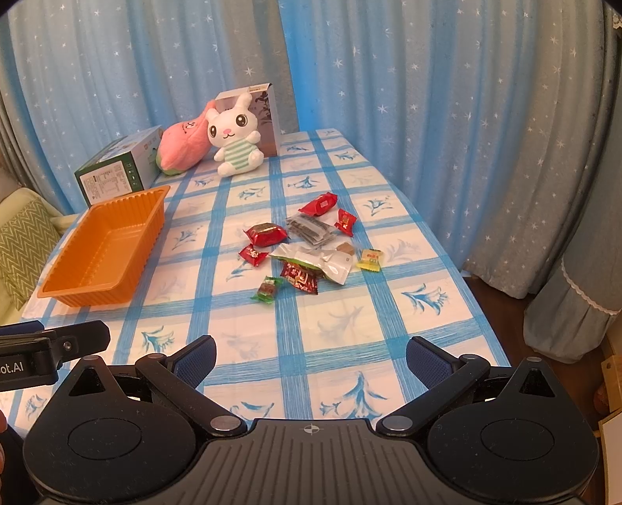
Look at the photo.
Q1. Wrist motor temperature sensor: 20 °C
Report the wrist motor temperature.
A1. 20 °C

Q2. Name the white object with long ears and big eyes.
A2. A plush bunny toy

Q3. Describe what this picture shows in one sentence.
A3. A gripper faces a table with a blue and white checked cloth, holding a pile of wrapped candies, an orange plastic tray, two plush toys and boxes, with starry curtains behind.

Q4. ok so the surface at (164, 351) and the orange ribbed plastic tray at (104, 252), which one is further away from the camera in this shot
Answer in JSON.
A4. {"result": "orange ribbed plastic tray at (104, 252)"}

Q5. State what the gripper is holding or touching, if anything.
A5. Nothing

